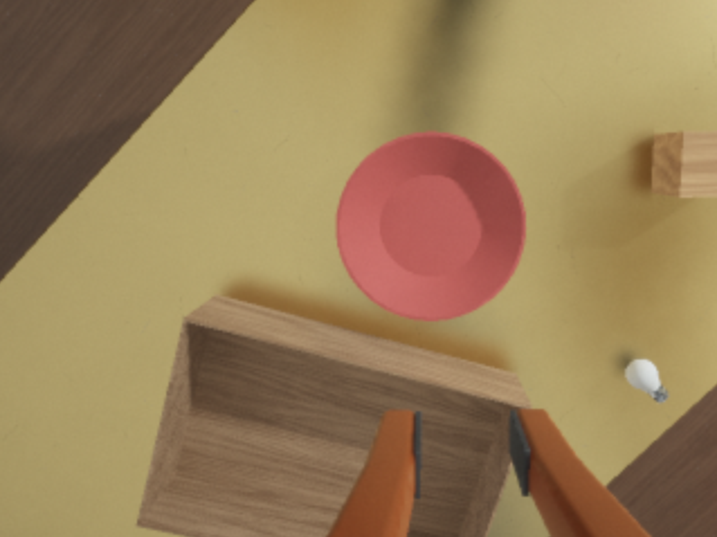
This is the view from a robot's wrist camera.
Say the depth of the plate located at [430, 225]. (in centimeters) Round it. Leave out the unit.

43

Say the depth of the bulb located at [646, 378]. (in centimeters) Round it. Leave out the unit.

42

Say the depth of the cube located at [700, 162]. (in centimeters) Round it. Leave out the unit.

36

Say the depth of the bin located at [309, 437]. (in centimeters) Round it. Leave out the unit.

48

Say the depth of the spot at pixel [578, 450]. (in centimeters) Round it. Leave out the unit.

46

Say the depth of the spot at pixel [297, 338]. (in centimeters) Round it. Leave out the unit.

41

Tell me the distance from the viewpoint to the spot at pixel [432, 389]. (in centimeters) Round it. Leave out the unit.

46

